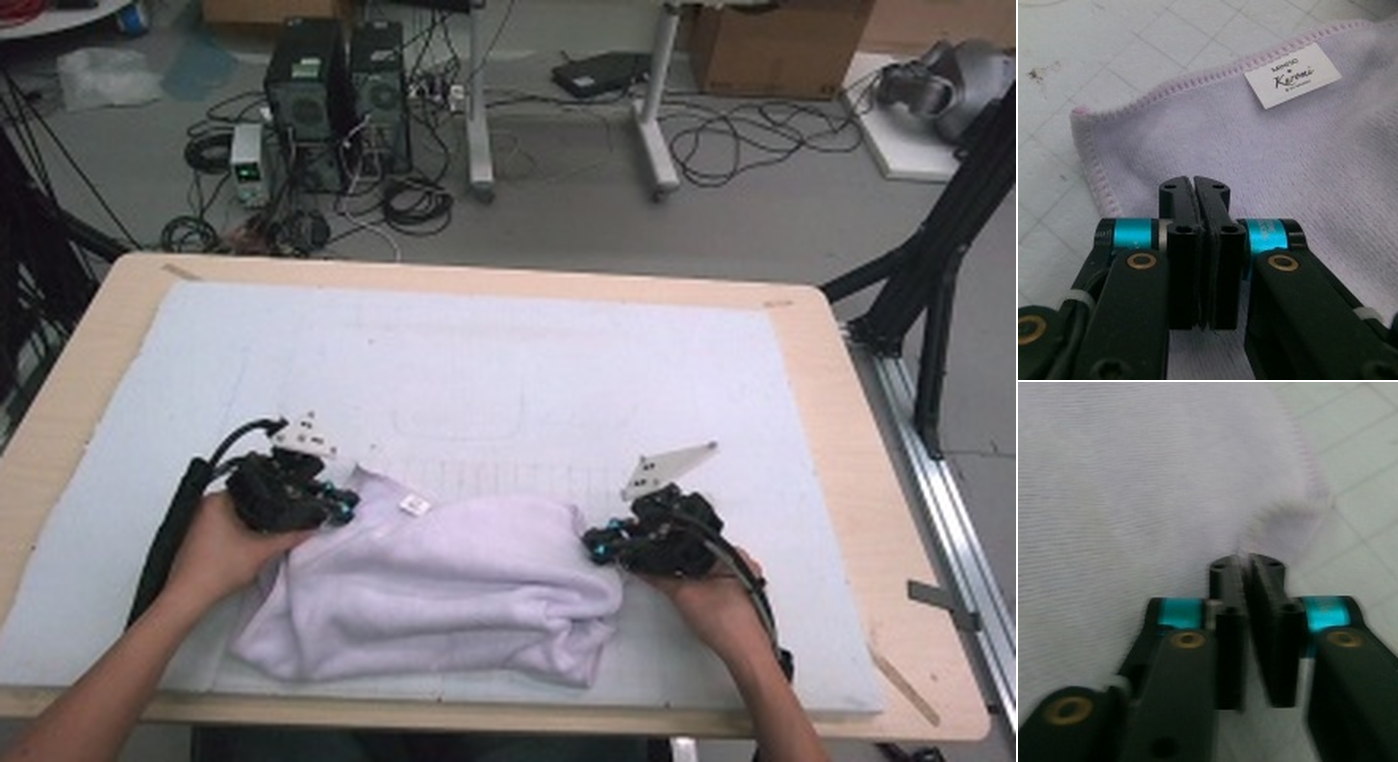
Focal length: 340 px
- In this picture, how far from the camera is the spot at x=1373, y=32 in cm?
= 15.2
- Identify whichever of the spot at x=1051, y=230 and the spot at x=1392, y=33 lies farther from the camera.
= spot at x=1392, y=33
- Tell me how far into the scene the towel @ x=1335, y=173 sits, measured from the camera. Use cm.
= 11.4
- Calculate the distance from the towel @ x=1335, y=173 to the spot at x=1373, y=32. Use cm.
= 7.7
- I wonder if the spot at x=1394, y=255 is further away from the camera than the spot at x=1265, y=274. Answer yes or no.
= Yes
